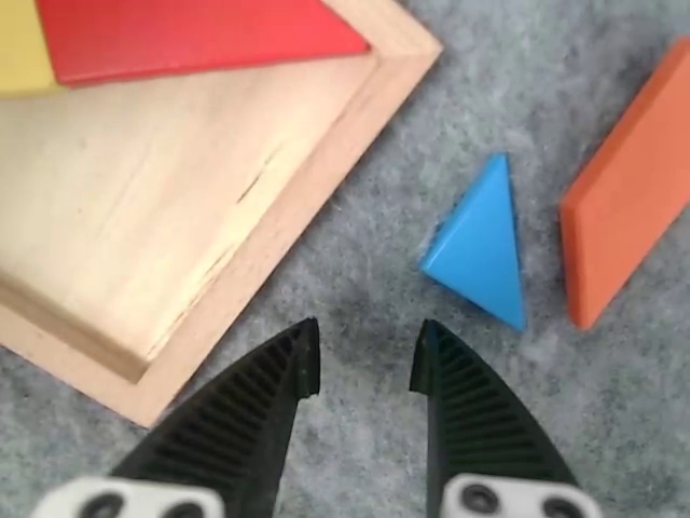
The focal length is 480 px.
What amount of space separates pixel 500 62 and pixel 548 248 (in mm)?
49

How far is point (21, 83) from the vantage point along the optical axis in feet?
0.341

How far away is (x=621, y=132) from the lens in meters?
0.119

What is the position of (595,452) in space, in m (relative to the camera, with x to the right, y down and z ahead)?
(0.075, 0.060, 0.152)

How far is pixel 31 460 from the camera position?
0.138m

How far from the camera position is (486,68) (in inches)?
4.70

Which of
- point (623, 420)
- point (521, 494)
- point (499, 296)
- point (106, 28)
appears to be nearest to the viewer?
point (521, 494)

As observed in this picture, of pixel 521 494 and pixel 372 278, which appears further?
pixel 372 278

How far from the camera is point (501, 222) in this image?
0.397 ft

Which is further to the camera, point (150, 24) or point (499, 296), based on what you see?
point (499, 296)

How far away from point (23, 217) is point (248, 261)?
0.056m

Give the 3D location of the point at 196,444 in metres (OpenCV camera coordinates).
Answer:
(-0.027, 0.032, 0.084)

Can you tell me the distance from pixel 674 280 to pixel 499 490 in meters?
0.099

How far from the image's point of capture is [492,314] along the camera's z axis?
129 mm

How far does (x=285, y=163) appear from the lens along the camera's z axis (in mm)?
120

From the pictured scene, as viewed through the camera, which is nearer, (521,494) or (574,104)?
(521,494)

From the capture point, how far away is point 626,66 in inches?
4.80

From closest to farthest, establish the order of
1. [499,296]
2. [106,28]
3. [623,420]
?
[106,28] → [499,296] → [623,420]

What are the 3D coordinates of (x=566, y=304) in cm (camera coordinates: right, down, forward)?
(5.9, 1.3, 13.6)

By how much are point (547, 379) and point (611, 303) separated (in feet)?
0.093

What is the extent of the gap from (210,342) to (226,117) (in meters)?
0.057

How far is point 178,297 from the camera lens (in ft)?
0.420

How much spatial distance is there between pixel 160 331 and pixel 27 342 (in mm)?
31
